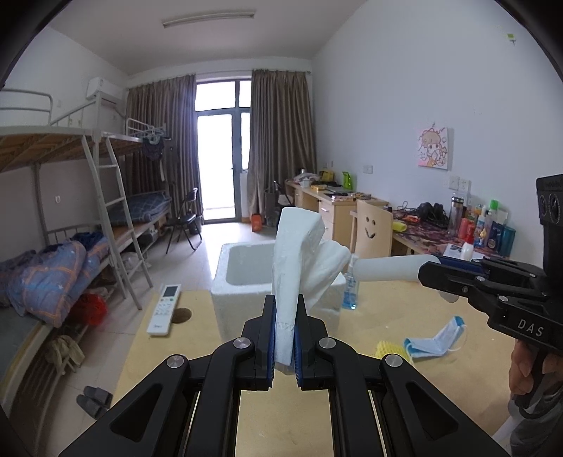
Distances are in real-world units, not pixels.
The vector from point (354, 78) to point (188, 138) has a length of 2.6 meters.
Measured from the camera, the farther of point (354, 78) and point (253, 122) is point (253, 122).
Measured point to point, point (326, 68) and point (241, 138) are 1.8 meters apart.
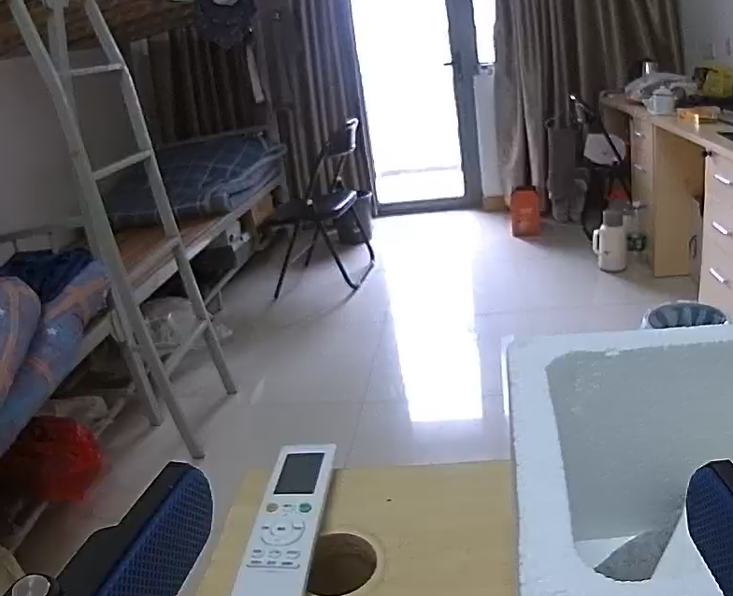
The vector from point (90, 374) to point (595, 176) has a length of 2.6 meters.
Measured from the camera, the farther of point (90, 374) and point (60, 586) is point (90, 374).
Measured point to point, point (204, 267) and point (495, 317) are 1.5 meters apart.
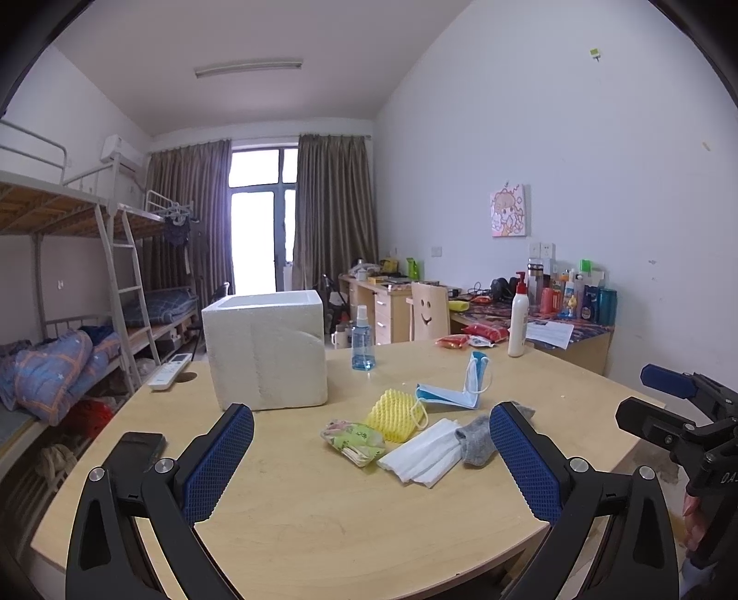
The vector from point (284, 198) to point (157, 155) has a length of 2.2 meters.
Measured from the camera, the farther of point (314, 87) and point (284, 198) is point (284, 198).
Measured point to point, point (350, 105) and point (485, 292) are 3.2 meters apart.
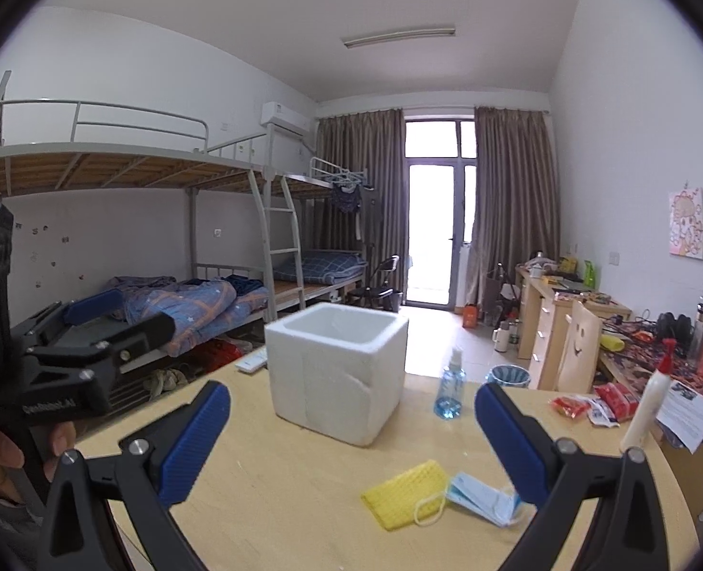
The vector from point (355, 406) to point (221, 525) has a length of 0.2 meters.
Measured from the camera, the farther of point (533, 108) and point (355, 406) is point (533, 108).
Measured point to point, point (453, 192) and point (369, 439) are 3.7 meters apart.
